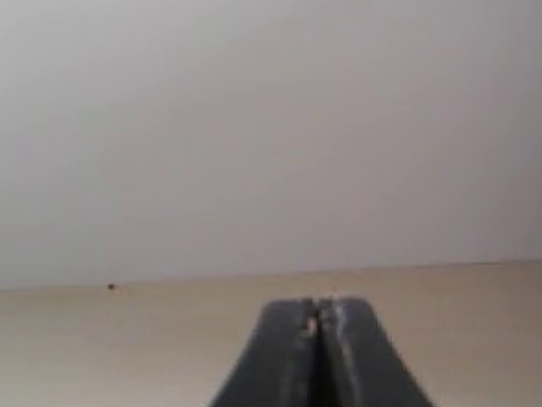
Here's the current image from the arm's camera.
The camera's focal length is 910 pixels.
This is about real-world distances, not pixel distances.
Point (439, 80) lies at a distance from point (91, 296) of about 30 centimetres.
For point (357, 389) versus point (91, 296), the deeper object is point (91, 296).
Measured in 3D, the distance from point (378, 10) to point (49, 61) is 24 centimetres.
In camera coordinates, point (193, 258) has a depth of 70 centimetres.
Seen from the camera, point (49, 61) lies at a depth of 65 centimetres.
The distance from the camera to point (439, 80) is 63 centimetres.
